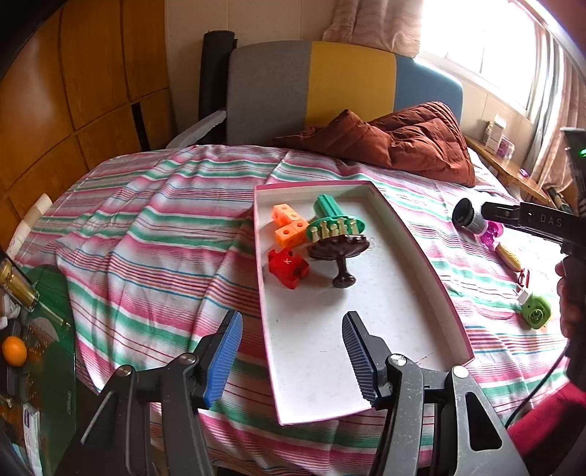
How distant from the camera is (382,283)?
0.233 meters

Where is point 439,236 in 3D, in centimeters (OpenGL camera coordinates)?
(23.0, 3.1, -29.5)

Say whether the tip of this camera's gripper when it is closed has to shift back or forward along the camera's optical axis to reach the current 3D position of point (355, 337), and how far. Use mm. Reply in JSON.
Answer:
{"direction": "back", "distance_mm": 37}

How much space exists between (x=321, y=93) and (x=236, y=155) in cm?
59.7

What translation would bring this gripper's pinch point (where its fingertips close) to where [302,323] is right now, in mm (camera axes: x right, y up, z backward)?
(10, -28, -72)

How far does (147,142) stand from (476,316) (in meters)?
1.376

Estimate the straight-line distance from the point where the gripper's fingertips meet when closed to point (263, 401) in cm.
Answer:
9.0

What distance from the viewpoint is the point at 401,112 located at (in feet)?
1.832

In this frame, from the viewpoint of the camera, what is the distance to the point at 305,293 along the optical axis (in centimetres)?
22.5

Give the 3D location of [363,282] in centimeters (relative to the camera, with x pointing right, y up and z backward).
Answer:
(7.8, -2.8, -23.4)

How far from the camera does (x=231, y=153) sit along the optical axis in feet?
1.465

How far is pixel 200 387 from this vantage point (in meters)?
0.065

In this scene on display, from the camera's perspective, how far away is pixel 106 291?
212 mm

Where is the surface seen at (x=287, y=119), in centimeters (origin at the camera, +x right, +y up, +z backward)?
(-1.7, 58.7, -83.7)

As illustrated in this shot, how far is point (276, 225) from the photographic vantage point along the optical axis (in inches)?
11.45

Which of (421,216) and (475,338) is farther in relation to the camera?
(421,216)

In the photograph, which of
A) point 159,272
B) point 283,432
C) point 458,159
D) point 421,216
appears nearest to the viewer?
point 283,432

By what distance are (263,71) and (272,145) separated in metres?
0.546

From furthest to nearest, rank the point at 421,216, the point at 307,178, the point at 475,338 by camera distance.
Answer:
the point at 307,178
the point at 421,216
the point at 475,338

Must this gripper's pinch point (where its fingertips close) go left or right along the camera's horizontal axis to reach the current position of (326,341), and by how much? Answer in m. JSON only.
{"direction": "right", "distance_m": 0.032}

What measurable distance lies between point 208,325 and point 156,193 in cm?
28.3

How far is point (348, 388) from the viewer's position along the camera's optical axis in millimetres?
162

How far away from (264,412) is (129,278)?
22.5 cm

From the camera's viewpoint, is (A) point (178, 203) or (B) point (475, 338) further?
(A) point (178, 203)

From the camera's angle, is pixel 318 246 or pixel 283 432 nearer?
pixel 283 432

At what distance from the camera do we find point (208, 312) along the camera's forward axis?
0.202m

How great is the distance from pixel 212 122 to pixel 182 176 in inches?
21.46
